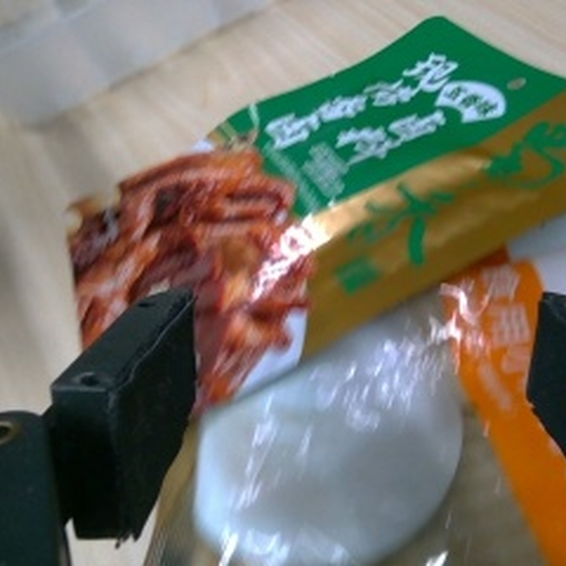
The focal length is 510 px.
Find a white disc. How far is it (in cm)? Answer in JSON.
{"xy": [345, 461], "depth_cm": 14.3}
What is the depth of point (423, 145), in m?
0.22
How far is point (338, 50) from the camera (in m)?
0.29
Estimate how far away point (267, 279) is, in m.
0.18
